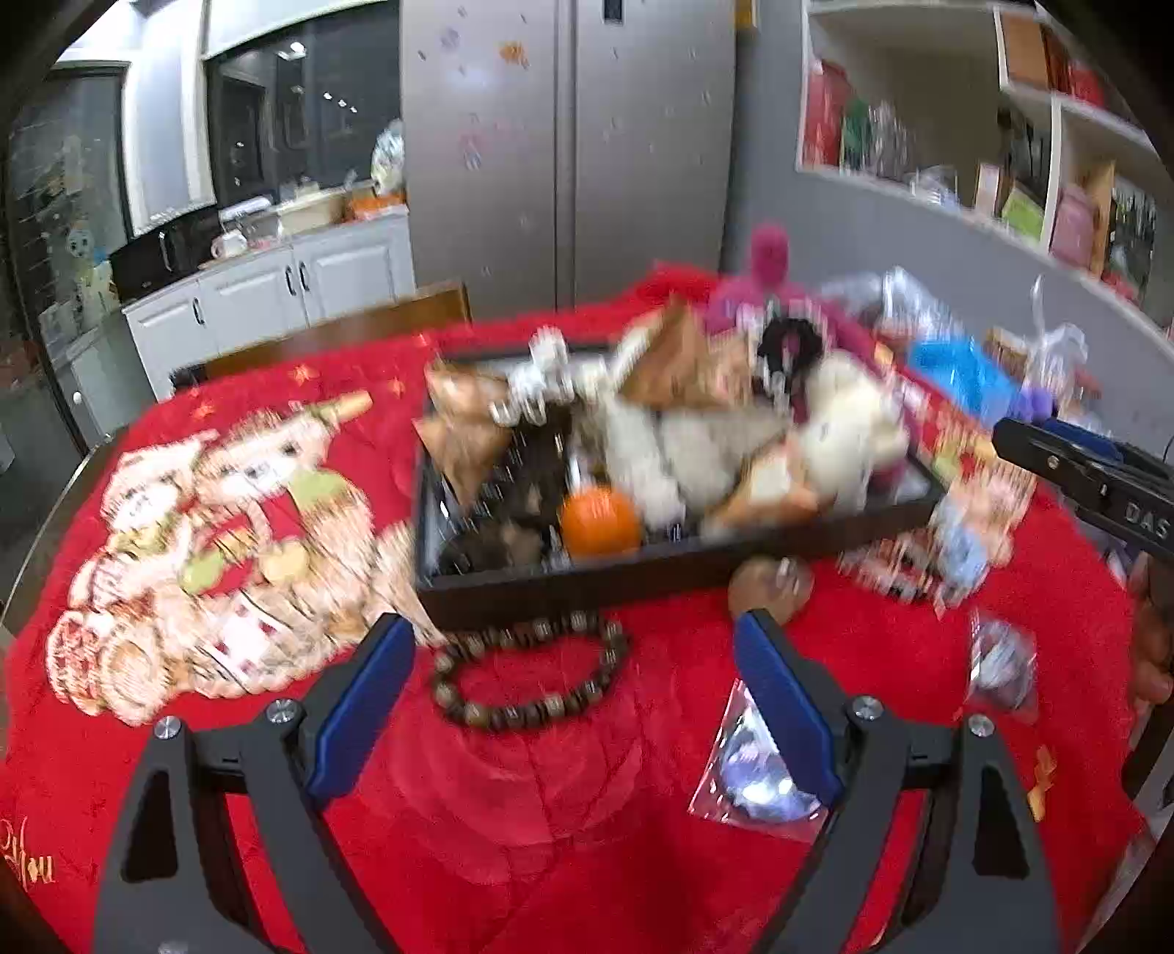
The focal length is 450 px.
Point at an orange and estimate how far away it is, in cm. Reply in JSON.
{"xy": [598, 519], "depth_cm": 19.6}
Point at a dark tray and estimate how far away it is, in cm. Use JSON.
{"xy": [660, 569], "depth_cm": 19.0}
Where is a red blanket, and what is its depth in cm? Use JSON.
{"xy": [513, 808], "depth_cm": 13.7}
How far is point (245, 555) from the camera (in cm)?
21.9
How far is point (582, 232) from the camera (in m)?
1.084
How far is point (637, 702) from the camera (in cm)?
17.2
